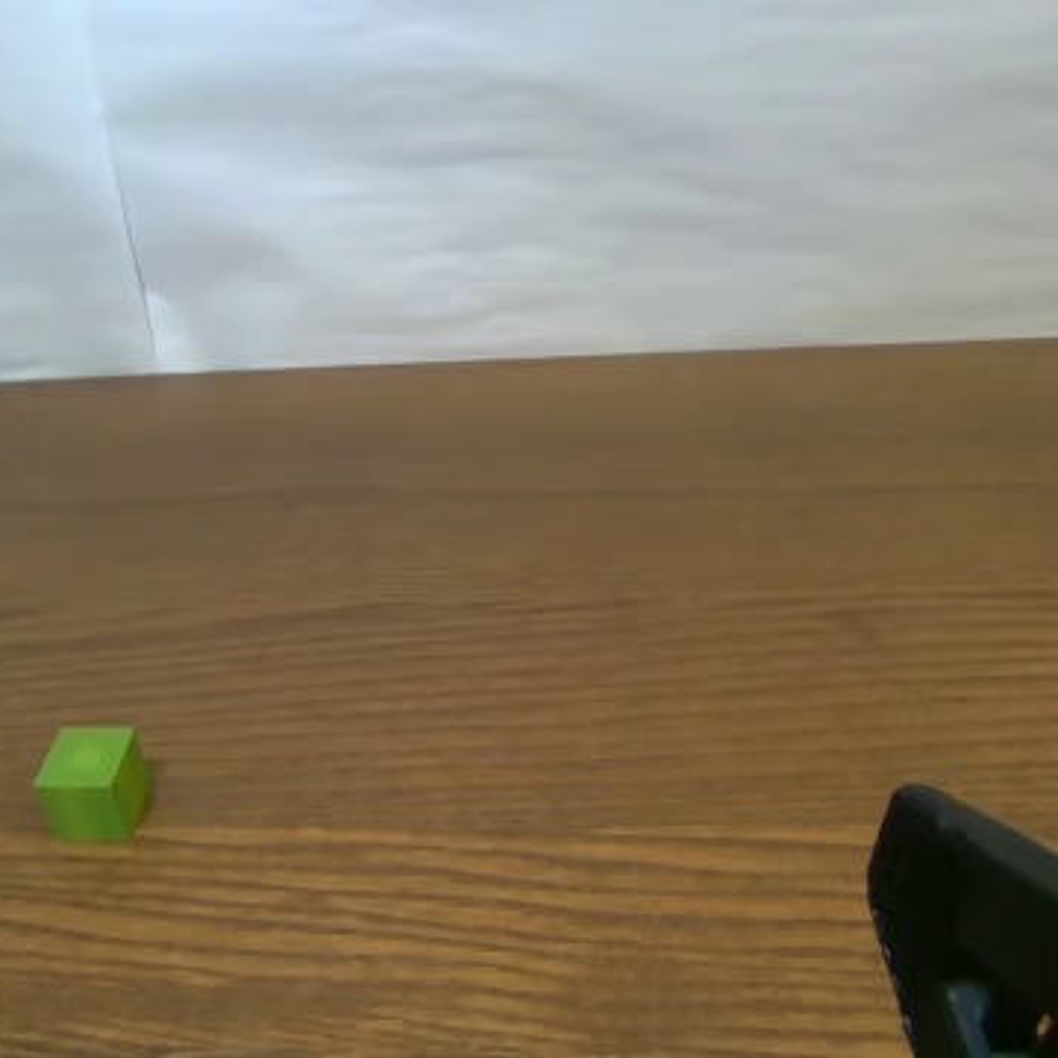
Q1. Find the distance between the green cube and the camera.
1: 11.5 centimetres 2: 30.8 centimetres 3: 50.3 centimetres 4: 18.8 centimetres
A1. 2

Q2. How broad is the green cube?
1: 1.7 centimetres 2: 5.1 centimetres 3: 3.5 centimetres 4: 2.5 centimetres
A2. 3

